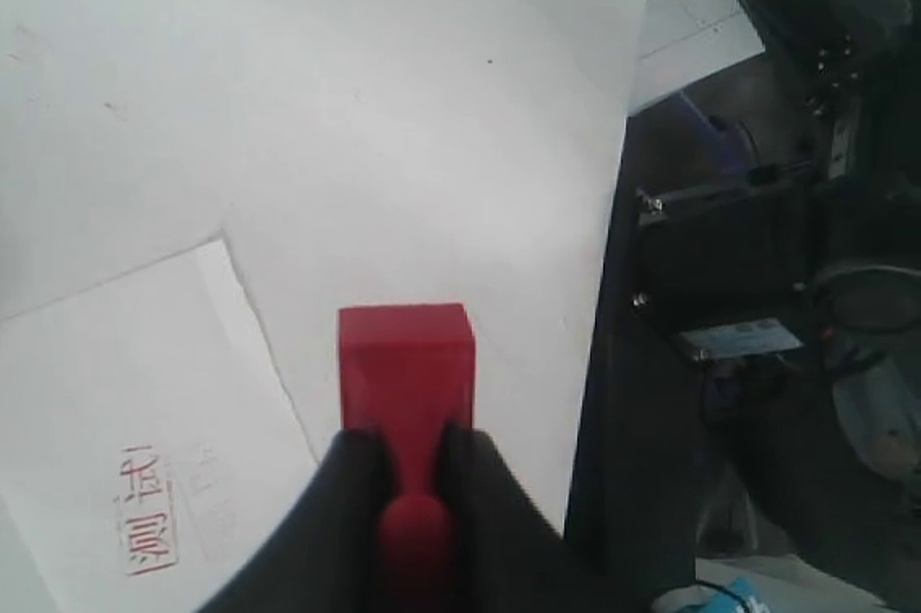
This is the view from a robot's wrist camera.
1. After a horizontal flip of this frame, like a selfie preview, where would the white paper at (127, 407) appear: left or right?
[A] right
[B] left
[A]
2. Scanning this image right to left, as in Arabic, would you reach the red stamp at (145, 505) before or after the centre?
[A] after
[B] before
[A]
